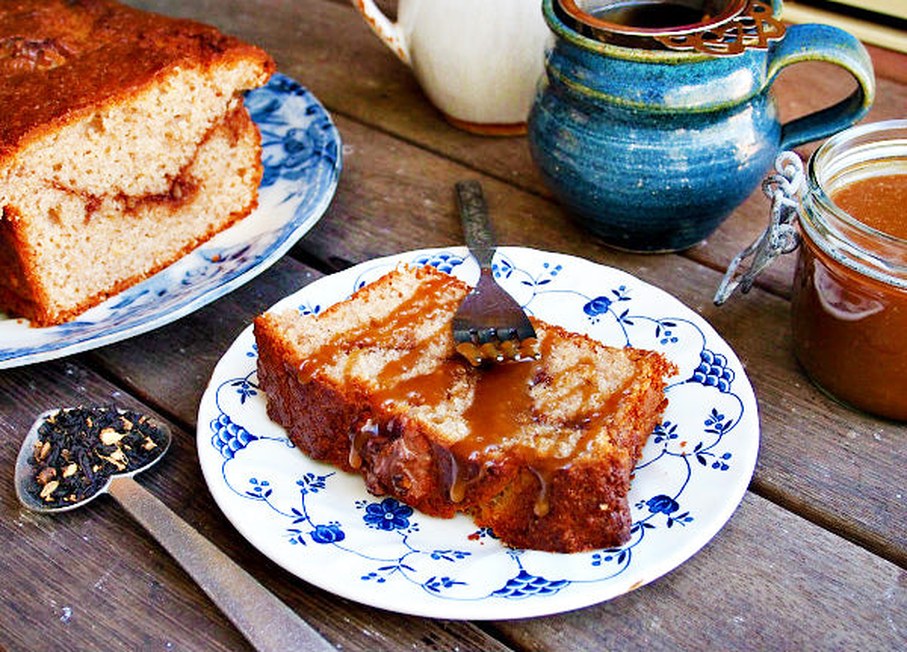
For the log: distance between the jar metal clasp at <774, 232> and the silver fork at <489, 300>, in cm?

9.8 cm.

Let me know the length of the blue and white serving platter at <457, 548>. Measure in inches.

6.4 in.

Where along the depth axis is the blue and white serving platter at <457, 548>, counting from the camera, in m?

0.403 m.

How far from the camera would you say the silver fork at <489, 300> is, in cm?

46.3 cm.

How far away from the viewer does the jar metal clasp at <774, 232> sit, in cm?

46.6 cm.

